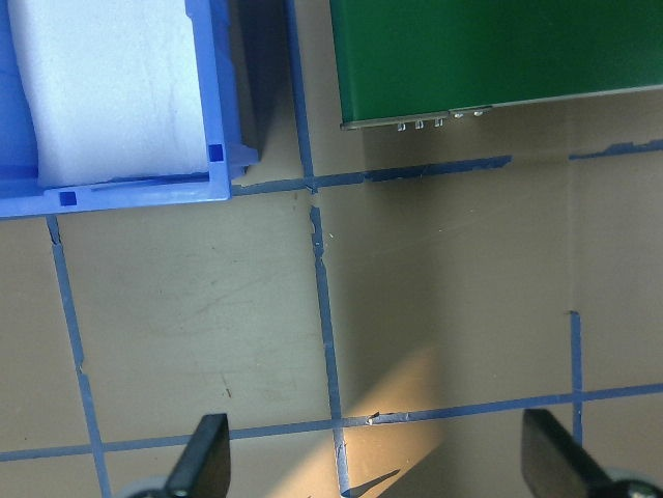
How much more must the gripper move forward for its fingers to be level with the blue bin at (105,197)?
Approximately 14.3 centimetres.
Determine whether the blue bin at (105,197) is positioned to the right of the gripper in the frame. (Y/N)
N.
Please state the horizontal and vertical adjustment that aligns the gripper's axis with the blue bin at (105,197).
15.4 centimetres left; 7.4 centimetres up.
